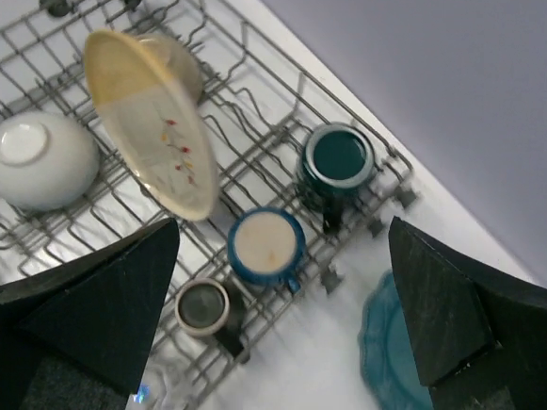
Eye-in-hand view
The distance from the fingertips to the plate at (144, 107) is 26.7 cm.
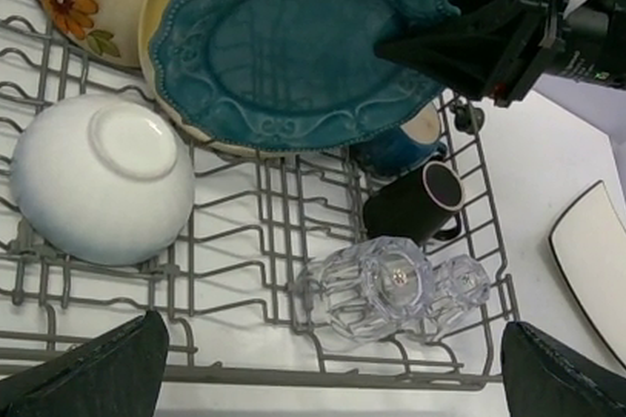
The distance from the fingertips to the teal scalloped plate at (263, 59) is 30.6 cm.
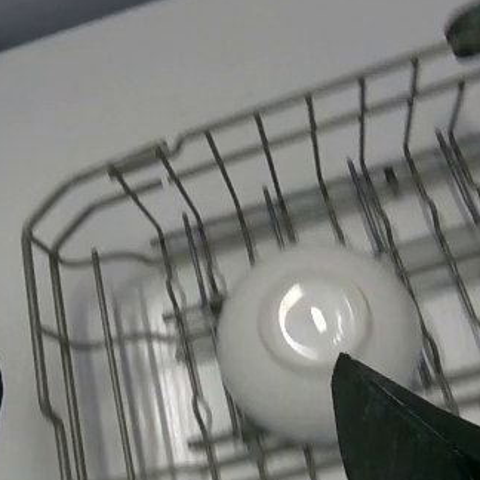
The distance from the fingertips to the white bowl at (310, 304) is 16.7 cm.
